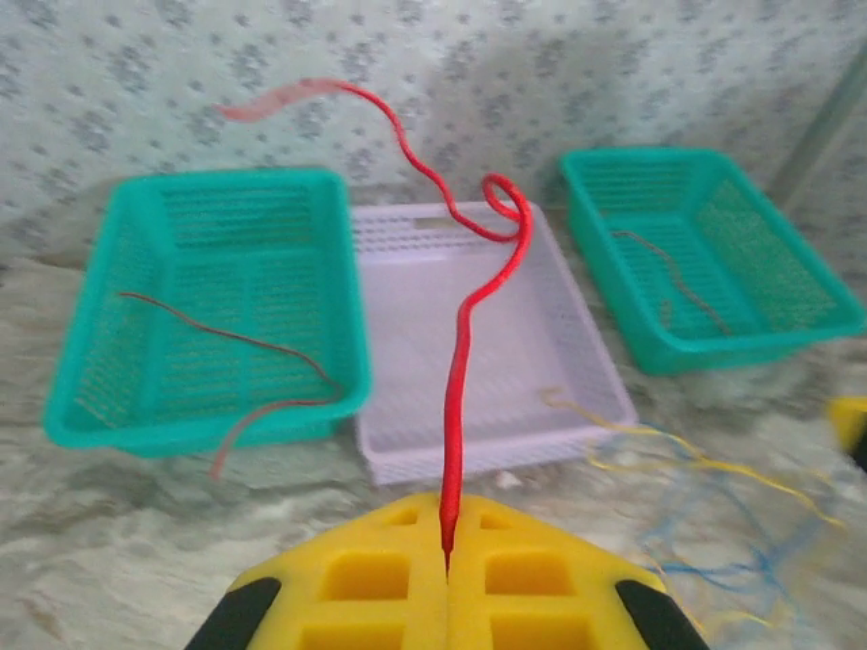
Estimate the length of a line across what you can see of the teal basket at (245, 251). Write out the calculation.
Actual span ≈ 25.7 cm
Opposite edges: (71, 324), (359, 296)
Span in pixels = √((359 − 71)² + (324 − 296)²) = 289 px
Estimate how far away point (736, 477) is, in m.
0.55
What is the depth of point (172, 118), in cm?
58.1
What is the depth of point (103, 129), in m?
0.57
